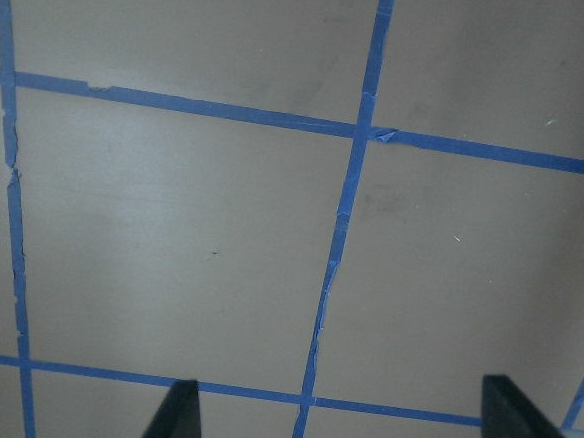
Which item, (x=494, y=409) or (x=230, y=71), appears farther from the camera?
(x=230, y=71)

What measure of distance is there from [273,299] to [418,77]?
197 mm

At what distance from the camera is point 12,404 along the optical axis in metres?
0.414

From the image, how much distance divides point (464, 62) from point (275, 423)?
1.090ft

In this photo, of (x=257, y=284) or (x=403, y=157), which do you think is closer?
(x=403, y=157)

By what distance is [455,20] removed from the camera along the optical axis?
295 mm

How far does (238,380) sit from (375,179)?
0.208m

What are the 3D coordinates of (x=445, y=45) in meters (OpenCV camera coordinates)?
(0.100, -0.113, 0.301)

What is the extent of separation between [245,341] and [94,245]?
0.141 meters

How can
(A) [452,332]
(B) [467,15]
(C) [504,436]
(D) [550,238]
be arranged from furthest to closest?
(A) [452,332] → (D) [550,238] → (B) [467,15] → (C) [504,436]

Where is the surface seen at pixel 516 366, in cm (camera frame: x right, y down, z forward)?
(18.9, 12.4, 38.6)

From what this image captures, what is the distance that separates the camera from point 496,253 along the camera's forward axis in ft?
1.149

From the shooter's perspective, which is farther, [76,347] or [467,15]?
[76,347]

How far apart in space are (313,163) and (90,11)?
0.175 m

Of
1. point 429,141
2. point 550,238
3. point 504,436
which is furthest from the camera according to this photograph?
point 550,238

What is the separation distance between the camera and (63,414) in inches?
16.42

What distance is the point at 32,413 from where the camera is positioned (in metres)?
0.418

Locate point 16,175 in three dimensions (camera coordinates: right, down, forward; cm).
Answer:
(-20.0, -3.2, 34.0)

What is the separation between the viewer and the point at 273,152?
1.078 feet

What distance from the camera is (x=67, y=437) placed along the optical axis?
0.426 m

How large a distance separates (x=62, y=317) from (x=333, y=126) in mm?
267

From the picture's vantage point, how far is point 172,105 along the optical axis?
1.048 ft

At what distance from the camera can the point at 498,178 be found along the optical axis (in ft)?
1.083
